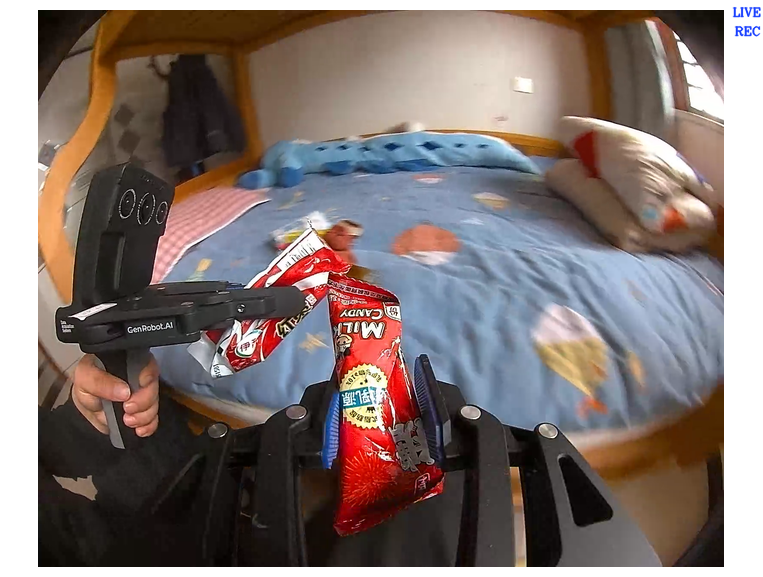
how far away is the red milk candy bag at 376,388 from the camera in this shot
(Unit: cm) 9.2
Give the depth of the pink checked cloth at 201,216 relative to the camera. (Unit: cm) 71.7
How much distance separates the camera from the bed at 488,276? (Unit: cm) 38.7
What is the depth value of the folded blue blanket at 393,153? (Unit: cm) 107.8
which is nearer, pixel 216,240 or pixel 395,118 pixel 216,240
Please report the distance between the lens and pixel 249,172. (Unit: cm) 126.8
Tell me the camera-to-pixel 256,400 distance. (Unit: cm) 28.1
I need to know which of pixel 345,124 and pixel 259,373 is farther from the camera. pixel 345,124
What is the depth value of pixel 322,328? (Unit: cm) 34.6
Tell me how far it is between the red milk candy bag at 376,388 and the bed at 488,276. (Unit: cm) 34.9
